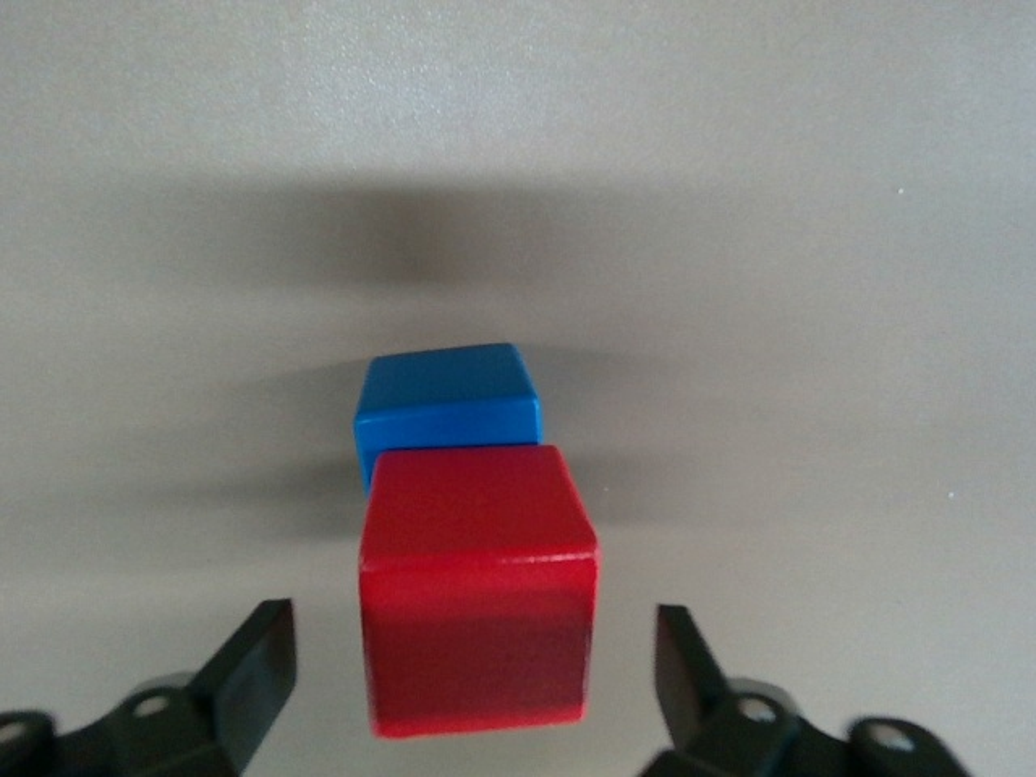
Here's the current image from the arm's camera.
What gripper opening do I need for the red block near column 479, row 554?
Something like 4.7 centimeters.
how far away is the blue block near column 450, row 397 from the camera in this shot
Around 17.2 centimeters.
